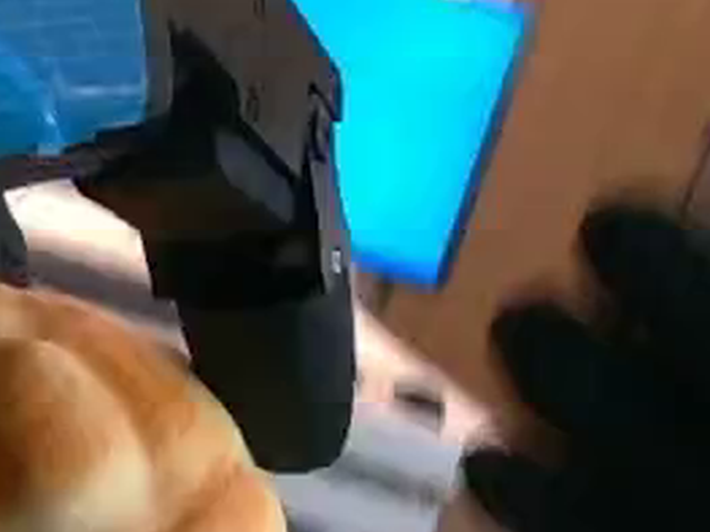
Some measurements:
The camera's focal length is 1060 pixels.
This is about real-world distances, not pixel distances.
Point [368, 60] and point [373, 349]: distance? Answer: My estimate is 0.436 meters.
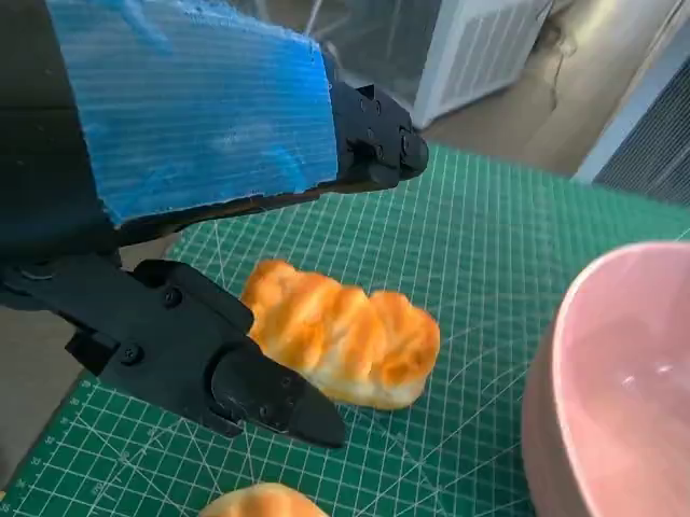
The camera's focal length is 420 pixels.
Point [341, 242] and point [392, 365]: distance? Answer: My estimate is 0.123 meters.
